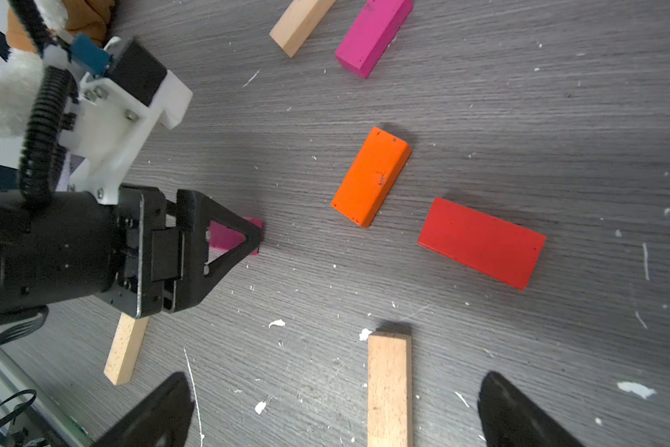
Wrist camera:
Query: Estimate the actual length of the orange block at x=371, y=174. Measure in centimeters.
Result: 6.0 cm
Query: Estimate the orange block at x=371, y=174's real width, not how big it looks in the image. Measure in centimeters.
Result: 3.1 cm
Query: depth of the tan bar at x=390, y=403
Measure in centimeters.
Result: 17.7 cm
Query: Work out whether the orange block at x=371, y=174 or the red block at x=482, y=242 is the more distant one.
Result: the orange block
